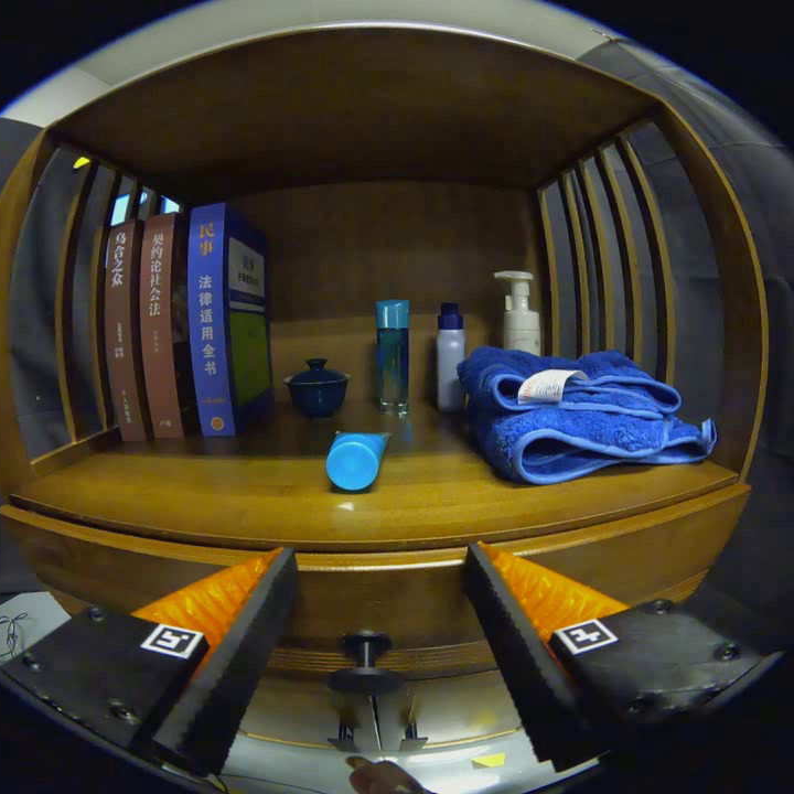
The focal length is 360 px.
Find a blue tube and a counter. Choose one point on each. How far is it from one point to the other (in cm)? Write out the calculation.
Blue tube: at (357, 460), depth ≈ 20.6 cm
Counter: at (195, 495), depth ≈ 20.2 cm
Offset across the image ≈ 10.8 cm
Depth offset = 20.6 - 20.2 = 0.4 cm
Straight-line distance = √(offset across the image² + depth offset²) = √(10.8² + 0.4²) = 10.8 cm
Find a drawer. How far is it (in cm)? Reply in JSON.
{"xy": [372, 600], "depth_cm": 13.9}
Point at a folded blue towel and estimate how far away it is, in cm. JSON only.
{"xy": [587, 421], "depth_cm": 20.0}
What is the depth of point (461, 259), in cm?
46.0
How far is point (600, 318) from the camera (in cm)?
33.9
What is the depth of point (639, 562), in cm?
13.9
